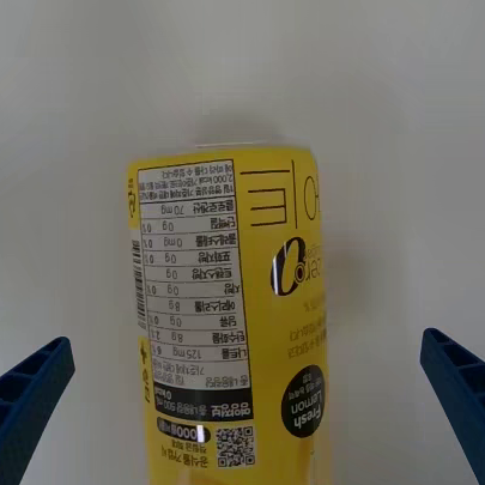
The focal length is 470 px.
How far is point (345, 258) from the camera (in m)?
0.187
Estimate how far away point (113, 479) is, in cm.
19.4
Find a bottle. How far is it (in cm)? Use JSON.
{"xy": [231, 368], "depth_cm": 13.2}
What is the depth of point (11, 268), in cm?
18.9
